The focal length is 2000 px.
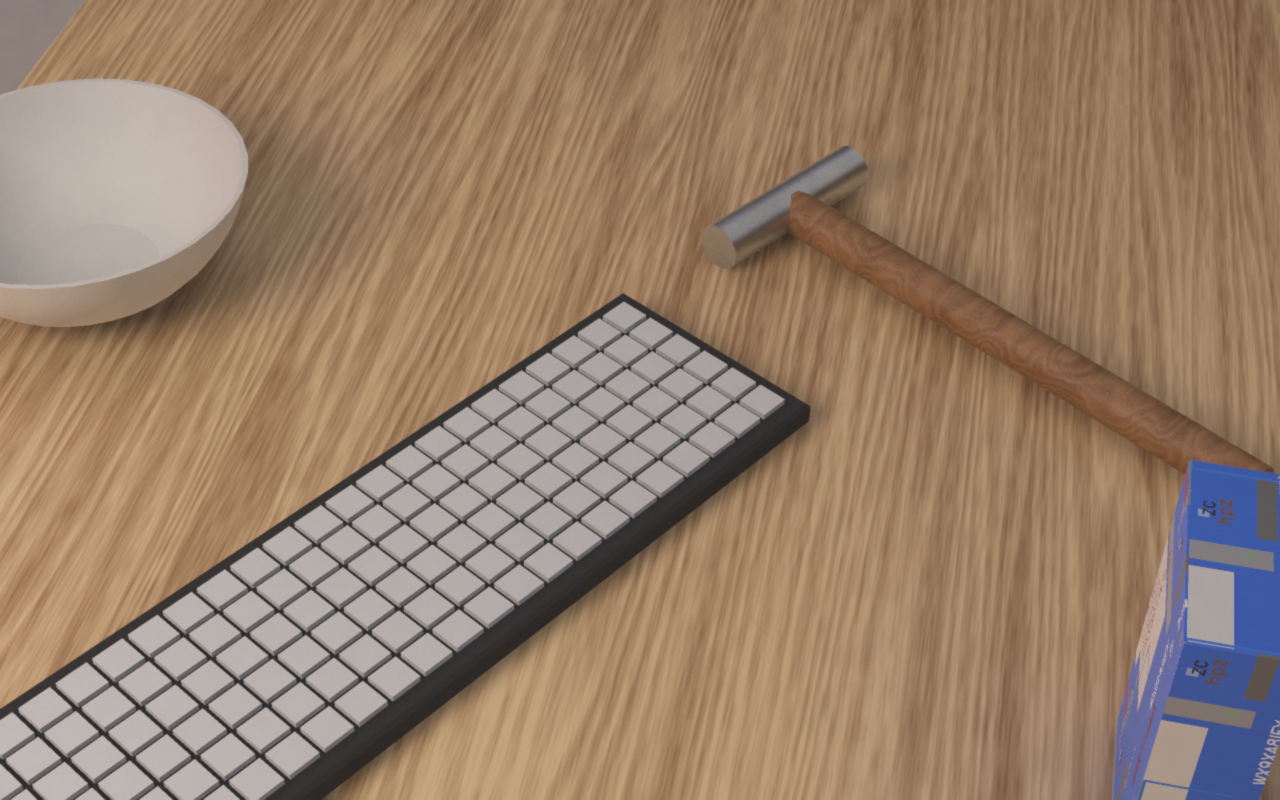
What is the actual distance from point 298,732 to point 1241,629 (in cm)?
39.0

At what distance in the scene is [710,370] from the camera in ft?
3.35

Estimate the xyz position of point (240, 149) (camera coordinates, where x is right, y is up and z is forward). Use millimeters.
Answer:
(-215, 135, 1076)

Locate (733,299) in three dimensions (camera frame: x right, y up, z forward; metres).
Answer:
(0.051, 0.055, 1.089)

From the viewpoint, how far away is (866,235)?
109.1 centimetres

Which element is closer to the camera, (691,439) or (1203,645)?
(1203,645)

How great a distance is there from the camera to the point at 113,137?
44.61 inches

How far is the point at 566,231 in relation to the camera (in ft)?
3.71

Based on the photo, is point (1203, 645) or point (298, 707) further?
point (298, 707)

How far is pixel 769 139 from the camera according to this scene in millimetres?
1200

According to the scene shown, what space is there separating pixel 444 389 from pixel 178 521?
0.506 feet

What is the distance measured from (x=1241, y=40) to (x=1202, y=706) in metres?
0.69

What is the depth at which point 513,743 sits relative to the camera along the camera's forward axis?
2.835ft

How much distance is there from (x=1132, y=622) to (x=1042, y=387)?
15.7 centimetres

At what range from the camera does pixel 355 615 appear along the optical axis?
894 millimetres

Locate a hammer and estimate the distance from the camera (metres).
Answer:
(958, 309), 1.051 metres

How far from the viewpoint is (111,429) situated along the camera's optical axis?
3.301ft

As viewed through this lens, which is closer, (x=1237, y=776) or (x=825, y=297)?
(x=1237, y=776)

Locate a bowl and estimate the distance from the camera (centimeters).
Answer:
(110,197), 113.3 centimeters
